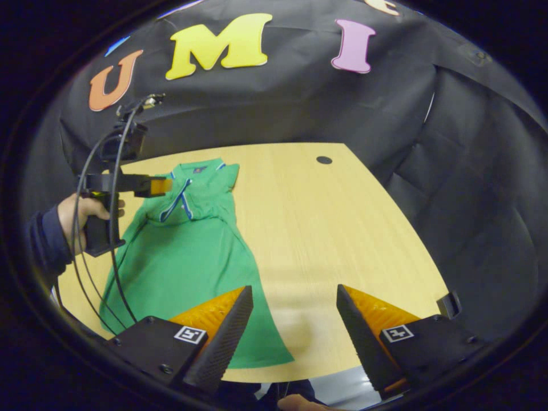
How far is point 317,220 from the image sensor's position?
1.249 ft

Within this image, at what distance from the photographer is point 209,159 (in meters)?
0.60

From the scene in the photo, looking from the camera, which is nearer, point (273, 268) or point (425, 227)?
point (273, 268)

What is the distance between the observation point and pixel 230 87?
47.3cm

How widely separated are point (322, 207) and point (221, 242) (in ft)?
0.78

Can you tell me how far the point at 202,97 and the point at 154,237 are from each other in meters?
0.51

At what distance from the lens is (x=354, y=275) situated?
0.28 m

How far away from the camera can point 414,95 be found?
1.467 ft

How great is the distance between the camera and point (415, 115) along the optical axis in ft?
1.70

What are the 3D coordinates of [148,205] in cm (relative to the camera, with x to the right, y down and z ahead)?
(-34.5, -0.2, 41.7)

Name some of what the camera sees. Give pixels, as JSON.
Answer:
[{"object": "hem", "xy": [246, 354]}]

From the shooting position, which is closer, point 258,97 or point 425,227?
point 258,97

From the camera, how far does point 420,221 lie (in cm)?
69.7

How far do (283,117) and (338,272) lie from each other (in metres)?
0.58

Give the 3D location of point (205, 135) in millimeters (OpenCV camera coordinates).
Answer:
(-263, -297, 606)

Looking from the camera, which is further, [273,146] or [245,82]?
[273,146]

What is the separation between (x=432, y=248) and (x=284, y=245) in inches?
33.01

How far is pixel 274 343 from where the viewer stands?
19.7 centimetres
